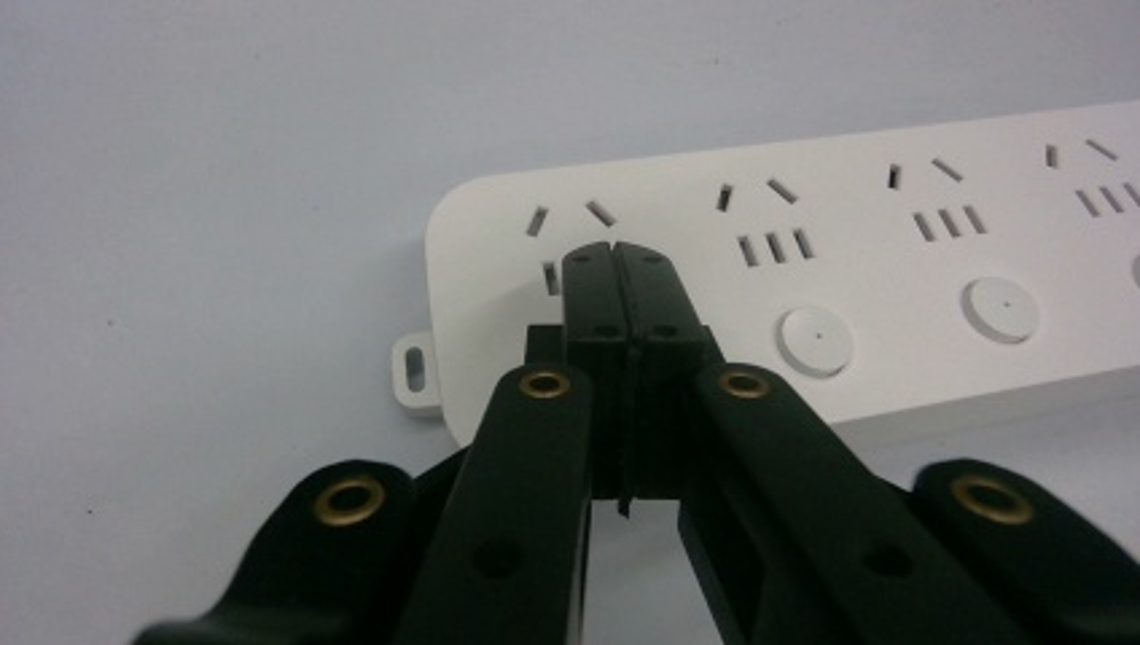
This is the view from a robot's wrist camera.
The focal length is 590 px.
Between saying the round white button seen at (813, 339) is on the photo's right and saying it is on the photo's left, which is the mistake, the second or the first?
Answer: the second
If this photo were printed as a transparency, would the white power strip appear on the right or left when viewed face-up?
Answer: right
